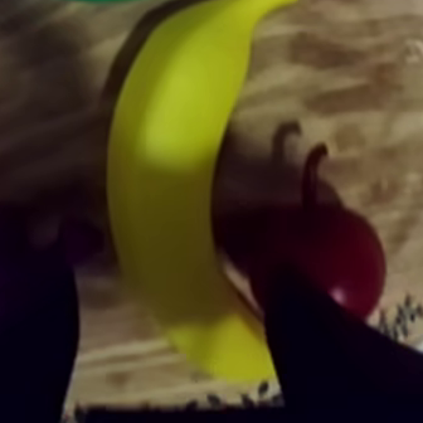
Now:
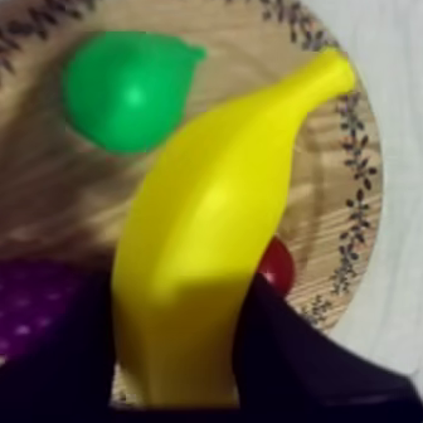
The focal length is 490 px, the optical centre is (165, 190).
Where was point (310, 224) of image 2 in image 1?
[422, 180]
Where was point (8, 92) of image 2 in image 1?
out of view
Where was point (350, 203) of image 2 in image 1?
out of view
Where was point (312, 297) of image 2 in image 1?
[400, 298]
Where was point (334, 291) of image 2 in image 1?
out of view
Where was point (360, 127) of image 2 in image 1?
out of view
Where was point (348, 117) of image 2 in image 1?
out of view
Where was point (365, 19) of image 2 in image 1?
out of view
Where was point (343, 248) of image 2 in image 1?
out of view
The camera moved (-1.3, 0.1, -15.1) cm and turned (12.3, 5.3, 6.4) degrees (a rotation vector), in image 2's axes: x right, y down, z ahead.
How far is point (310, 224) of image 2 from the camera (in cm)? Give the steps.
Same point in image 1: (422, 180)
Lens distortion: too large to triangulate
Depth by eye ≈ 34.3 cm
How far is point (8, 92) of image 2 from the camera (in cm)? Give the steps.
Same point in image 1: out of view, so can't triangulate
Depth by eye ≈ 28.5 cm
